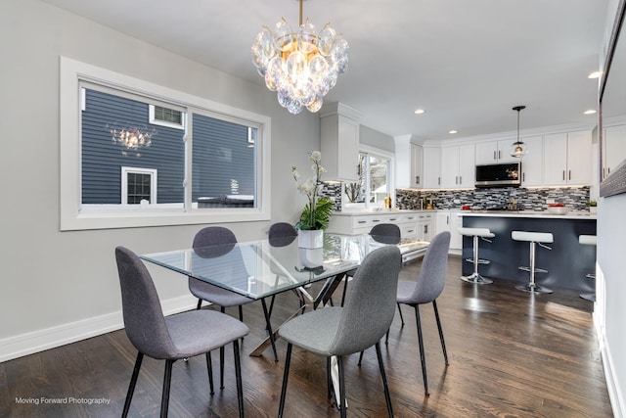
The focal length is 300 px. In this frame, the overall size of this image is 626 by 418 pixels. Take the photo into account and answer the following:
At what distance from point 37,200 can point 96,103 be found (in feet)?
3.05

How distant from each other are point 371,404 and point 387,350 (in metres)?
0.65

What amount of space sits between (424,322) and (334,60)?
2.32 metres

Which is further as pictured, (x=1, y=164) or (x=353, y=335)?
(x=1, y=164)

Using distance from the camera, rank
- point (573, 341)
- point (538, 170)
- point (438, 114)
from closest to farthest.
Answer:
point (573, 341)
point (438, 114)
point (538, 170)

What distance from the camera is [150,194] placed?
290 cm

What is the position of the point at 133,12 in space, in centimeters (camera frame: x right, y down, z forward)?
(-138, -152, 229)

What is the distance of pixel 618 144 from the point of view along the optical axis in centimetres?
136

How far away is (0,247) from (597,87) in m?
6.03

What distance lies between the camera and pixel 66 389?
1.72 m

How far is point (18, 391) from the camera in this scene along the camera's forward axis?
5.57ft

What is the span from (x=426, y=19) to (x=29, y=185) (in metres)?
3.23

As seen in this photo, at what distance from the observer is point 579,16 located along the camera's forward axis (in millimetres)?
2283

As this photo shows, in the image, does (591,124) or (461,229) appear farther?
(591,124)

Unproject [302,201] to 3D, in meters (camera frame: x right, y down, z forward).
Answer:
(-0.15, -0.11, 4.20)

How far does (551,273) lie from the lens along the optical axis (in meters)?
3.88

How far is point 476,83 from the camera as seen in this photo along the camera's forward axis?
3.55 metres

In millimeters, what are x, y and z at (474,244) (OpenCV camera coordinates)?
(2306, 502, 4223)

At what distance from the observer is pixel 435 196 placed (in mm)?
7113

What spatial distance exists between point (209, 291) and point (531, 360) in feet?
7.51

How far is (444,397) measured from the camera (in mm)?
1648

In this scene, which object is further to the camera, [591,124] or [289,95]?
[591,124]

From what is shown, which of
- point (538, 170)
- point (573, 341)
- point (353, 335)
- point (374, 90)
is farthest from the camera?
point (538, 170)
